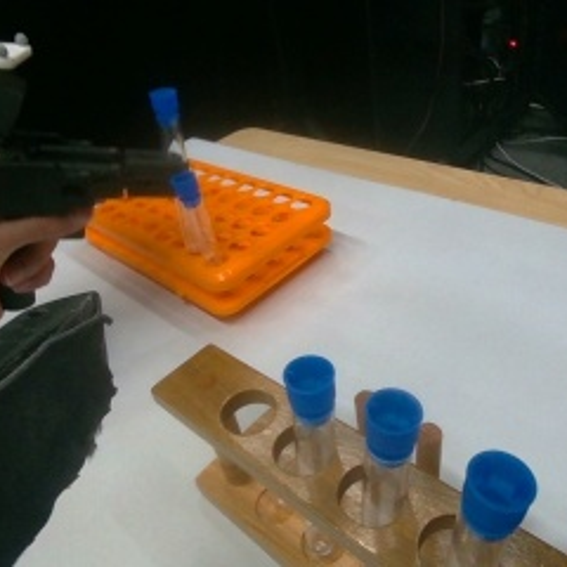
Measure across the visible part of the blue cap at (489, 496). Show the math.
True size ≈ 1.7 cm
Opposite edges: (461, 496), (535, 496)
Apparent size = 535 − 461 = 74 px
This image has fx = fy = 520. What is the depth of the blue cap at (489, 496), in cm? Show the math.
Depth = focal length × true size / apparent size = 520 × 1.7 / 74 = 11.9 cm
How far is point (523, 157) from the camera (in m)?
1.863
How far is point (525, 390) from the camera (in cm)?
29.3
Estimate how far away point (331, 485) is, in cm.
17.1
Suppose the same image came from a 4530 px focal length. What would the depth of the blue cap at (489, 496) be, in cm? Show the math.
Depth = focal length × true size / apparent size = 4530 × 1.7 / 74 = 104.1 cm
